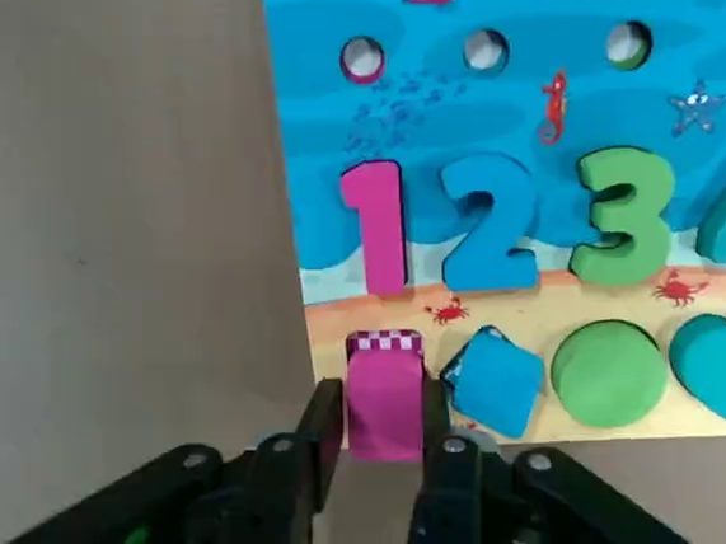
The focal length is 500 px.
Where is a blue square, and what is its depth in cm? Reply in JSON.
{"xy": [499, 380], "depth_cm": 15.5}
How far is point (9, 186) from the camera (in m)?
0.151
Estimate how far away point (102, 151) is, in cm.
14.7
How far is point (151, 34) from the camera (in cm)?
13.7
